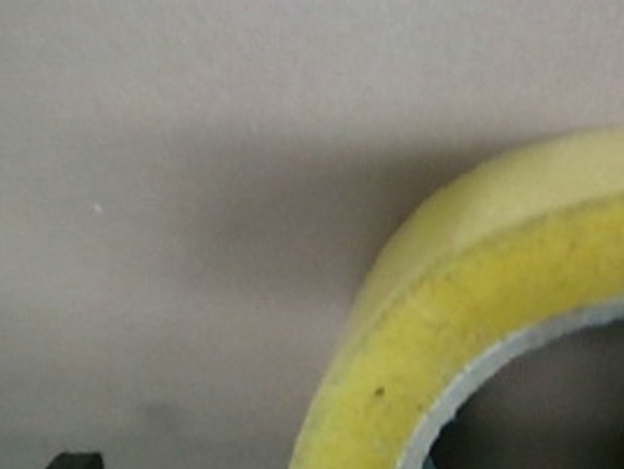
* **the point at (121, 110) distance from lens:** 173 millimetres
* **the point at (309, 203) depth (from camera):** 171 millimetres
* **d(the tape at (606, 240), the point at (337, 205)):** 66 millimetres
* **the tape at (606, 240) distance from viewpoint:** 113 millimetres
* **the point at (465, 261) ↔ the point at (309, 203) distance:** 59 millimetres
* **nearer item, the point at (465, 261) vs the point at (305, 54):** The point at (465, 261)
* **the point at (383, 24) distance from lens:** 160 millimetres
